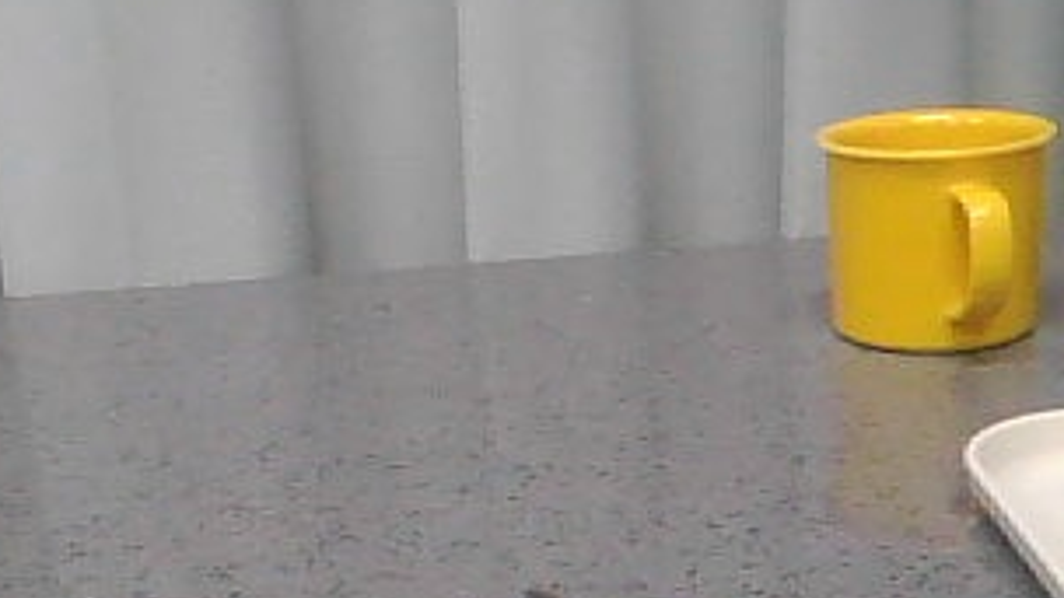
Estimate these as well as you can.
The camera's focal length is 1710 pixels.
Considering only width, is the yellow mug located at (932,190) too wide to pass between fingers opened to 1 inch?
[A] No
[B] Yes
[B]
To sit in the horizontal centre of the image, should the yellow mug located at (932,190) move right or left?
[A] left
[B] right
[A]
